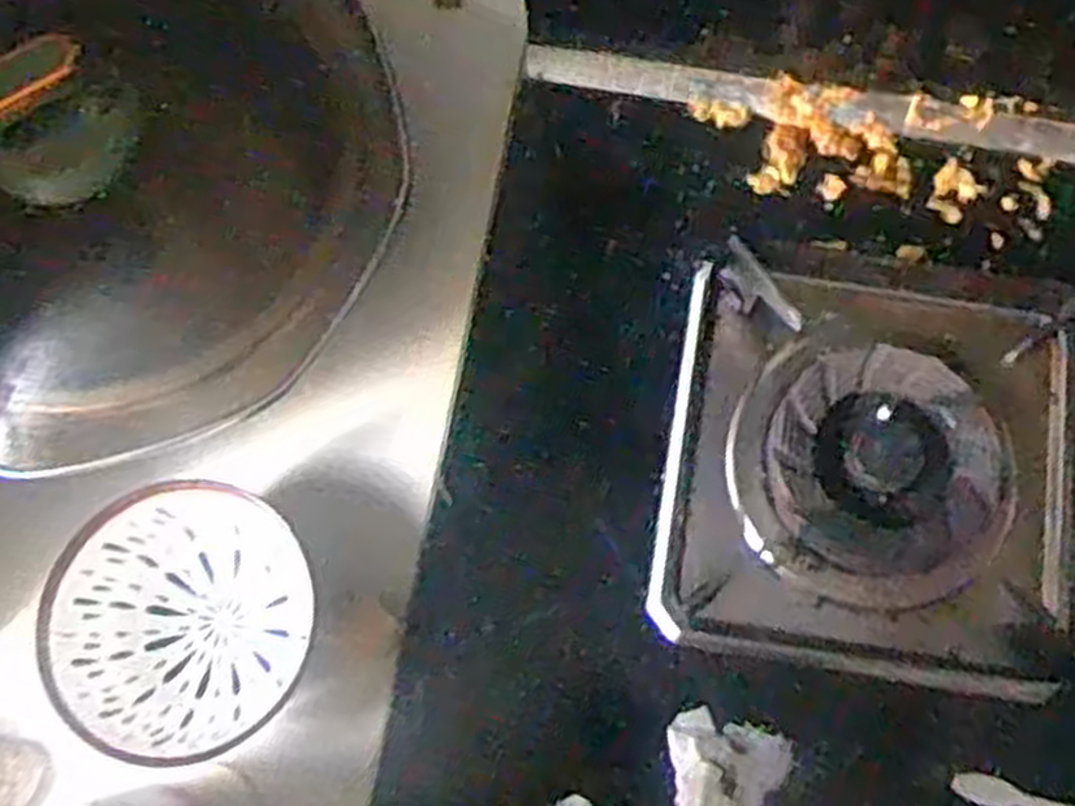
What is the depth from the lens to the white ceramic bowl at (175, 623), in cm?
50.6
